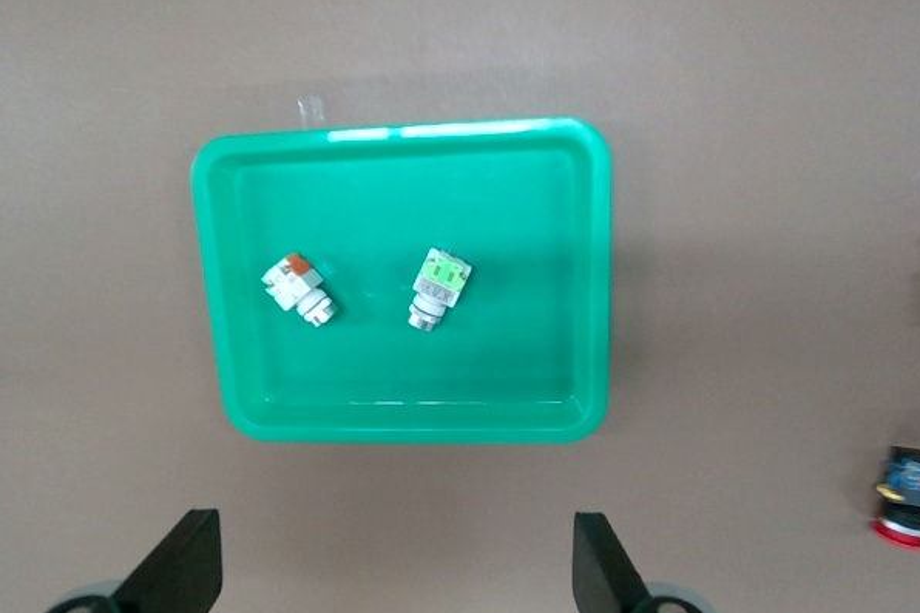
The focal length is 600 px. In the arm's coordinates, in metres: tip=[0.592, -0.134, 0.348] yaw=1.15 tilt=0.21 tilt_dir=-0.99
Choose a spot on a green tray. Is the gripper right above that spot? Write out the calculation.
Green tray: pixel (510, 195)
Going straight down, the gripper lands at: (470, 268)
Error right in the picture ≈ 0.032 m
Error up in the picture ≈ 0.056 m
Picture right, in the arm's axes = (cos(yaw), sin(yaw)) = (cos(1.15), sin(1.15)) = (0.408, 0.913)
Picture up, in the arm's axes = (-sin(yaw), cos(yaw)) = (-0.913, 0.408)
Move = error right · picture right + error up · picture up = 0.032 · (0.408, 0.913) + 0.056 · (-0.913, 0.408) = (-0.038, 0.052) m
Target = tip + move = (0.592, -0.134) + (-0.038, 0.052) = (0.554, -0.082) m
Distance to move = √((-0.038)² + 0.052²) = 0.064 m
Lined up (within 0.02 m)? 0.064 ≥ 0.02, so no
